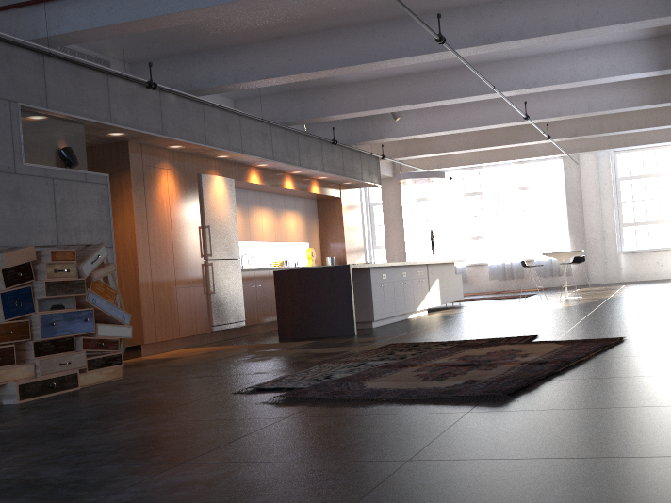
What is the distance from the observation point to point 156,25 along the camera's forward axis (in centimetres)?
868

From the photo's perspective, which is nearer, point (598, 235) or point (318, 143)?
point (318, 143)

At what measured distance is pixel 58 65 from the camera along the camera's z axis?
902 cm

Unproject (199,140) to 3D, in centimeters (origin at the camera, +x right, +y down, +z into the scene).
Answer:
(-180, -147, 1143)

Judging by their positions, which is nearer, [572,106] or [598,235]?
[572,106]

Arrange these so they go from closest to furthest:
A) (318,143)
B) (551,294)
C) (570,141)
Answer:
(318,143), (551,294), (570,141)

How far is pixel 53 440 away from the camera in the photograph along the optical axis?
16.3 feet

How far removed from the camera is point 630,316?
401 inches

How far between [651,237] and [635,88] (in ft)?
30.0

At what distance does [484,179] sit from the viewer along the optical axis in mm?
24542

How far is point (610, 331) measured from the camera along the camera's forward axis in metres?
8.55

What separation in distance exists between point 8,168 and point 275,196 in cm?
777

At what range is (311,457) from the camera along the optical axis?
3.79m

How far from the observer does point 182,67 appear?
11.6m

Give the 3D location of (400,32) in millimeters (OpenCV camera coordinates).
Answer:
(820, -2736, 10453)

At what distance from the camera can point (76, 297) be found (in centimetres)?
798

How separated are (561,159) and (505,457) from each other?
2141 cm

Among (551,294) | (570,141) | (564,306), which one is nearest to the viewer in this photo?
(564,306)

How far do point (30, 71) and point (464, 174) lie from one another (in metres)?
17.5

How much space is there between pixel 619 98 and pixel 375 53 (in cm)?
640

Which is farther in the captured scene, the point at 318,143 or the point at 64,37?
the point at 318,143

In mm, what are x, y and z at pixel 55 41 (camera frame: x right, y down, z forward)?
(-2879, -2166, 9060)

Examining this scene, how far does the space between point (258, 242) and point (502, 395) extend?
1097 cm
